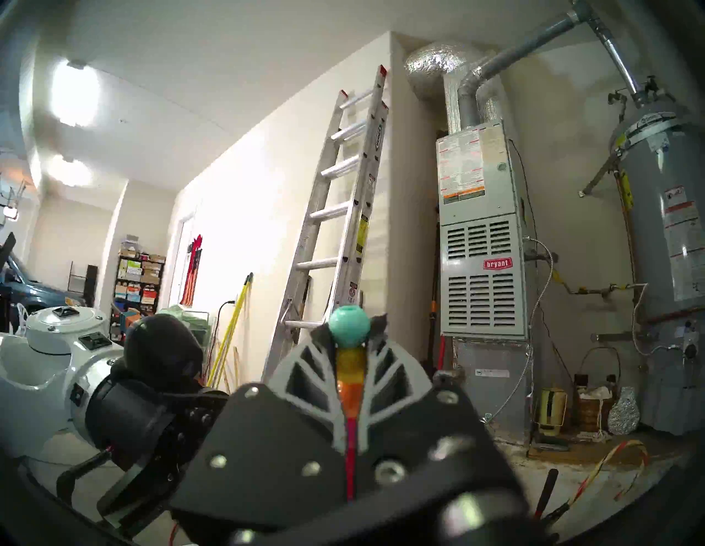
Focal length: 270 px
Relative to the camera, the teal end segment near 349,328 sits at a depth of 0.10 m.
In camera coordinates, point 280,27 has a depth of 1.74 m.
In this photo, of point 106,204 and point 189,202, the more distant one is point 106,204.
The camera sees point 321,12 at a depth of 1.64 m.
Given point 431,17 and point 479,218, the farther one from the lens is point 431,17.
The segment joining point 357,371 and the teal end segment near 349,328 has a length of 0.02 m.
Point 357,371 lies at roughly 0.10 m from the camera.
